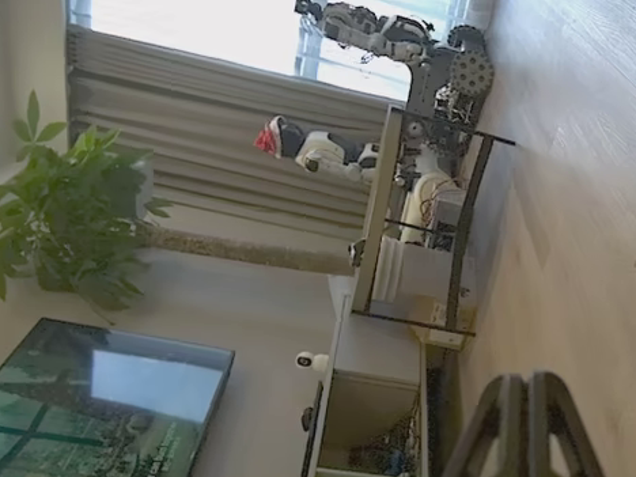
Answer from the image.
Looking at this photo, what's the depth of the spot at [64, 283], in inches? 136.8 in.
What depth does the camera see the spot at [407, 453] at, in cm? 216.4 cm.
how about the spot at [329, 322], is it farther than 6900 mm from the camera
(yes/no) No.
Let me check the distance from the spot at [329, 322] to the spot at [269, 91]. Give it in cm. 136.1 cm.
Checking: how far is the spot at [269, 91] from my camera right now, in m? 3.819 m.
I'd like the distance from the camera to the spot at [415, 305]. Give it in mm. 2467 mm.
